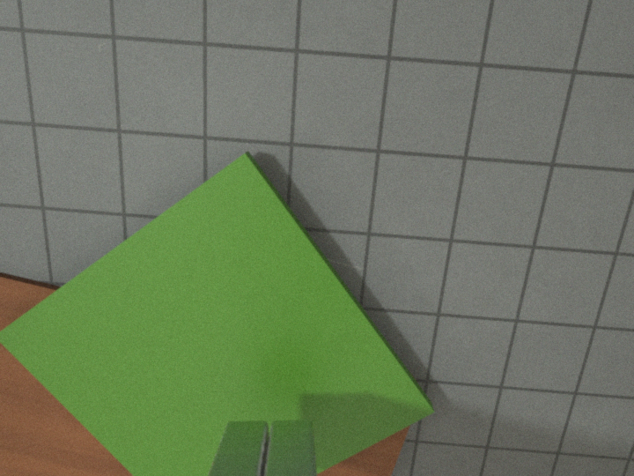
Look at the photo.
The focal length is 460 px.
<question>How far is point (x=371, y=268) from where the picture was taken? Use a full sentence.</question>
<answer>Seen from the camera, point (x=371, y=268) lies at a depth of 11.7 centimeters.</answer>
<question>Distance, point (x=286, y=239) to the tile at (x=216, y=337)? Use a full sentence.</question>
<answer>The real-world distance between point (x=286, y=239) and the tile at (x=216, y=337) is approximately 3.3 centimeters.</answer>
<question>Work out how far the tile at (x=216, y=337) is from the camera's viewpoint. Use a full sentence.</question>
<answer>The tile at (x=216, y=337) has a depth from the camera of 11.7 centimeters.</answer>
<question>Tell me the distance from the viewpoint to point (x=143, y=137). Use a full sentence.</question>
<answer>Point (x=143, y=137) sits 10.9 centimeters from the camera.</answer>
<question>Compute the depth of point (x=286, y=239) in camera coordinates. Use a full sentence.</question>
<answer>Measured from the camera, point (x=286, y=239) is 10.9 centimeters away.</answer>
